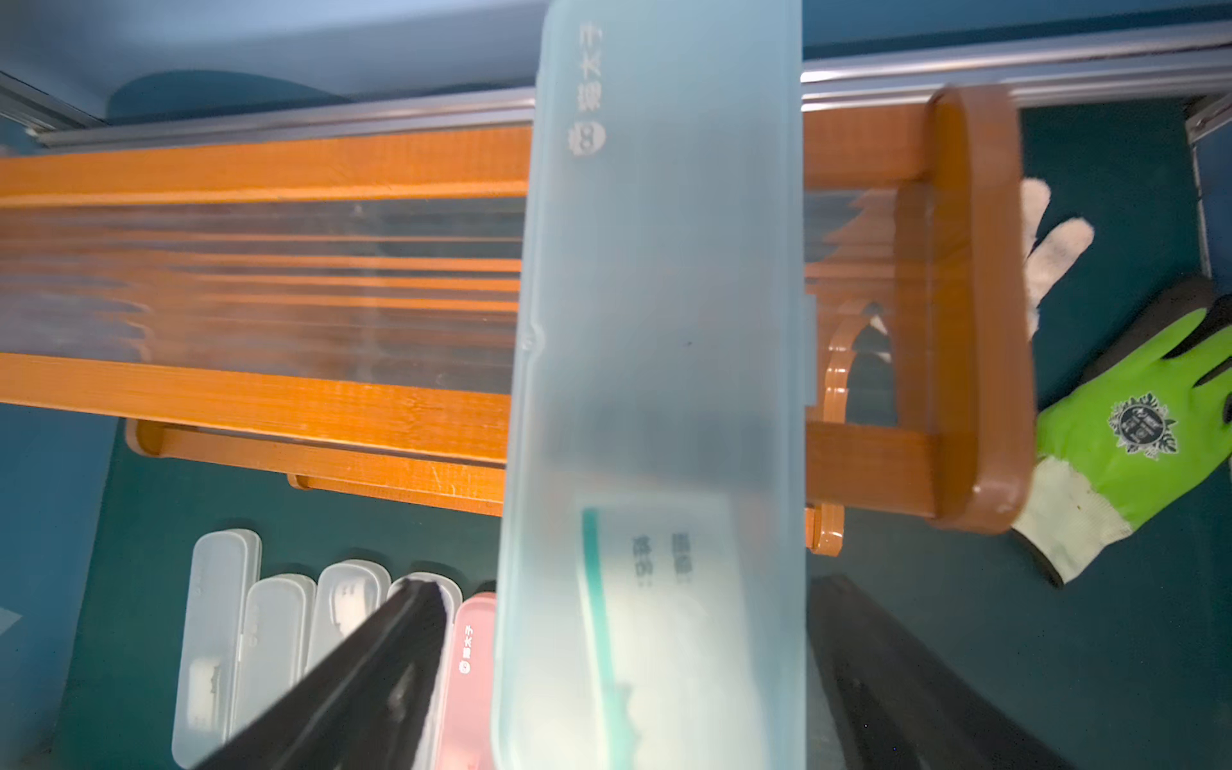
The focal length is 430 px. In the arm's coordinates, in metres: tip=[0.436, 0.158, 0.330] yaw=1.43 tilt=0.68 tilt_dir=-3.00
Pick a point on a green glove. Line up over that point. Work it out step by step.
Green glove: at (1123, 450)
Spot straight below the gripper: (694, 502)
Offset right in the picture ~ 0.311 m
Offset up in the picture ~ 0.044 m
Picture right, in the arm's axes = (cos(yaw), sin(yaw)) = (cos(1.43), sin(1.43)) = (0.140, 0.990)
Picture up, in the arm's axes = (-sin(yaw), cos(yaw)) = (-0.990, 0.140)
Move = offset right * picture right + offset up * picture up = 0.311 * (0.140, 0.990) + 0.044 * (-0.990, 0.140) = (0.000, 0.314) m
New position = tip + move = (0.436, 0.158) + (0.000, 0.314) = (0.436, 0.472) m
Length of the move = sqrt(0.000**2 + 0.314**2) = 0.314 m
Lined up before the move (within 0.02 m)? 0.314 >= 0.02, so no
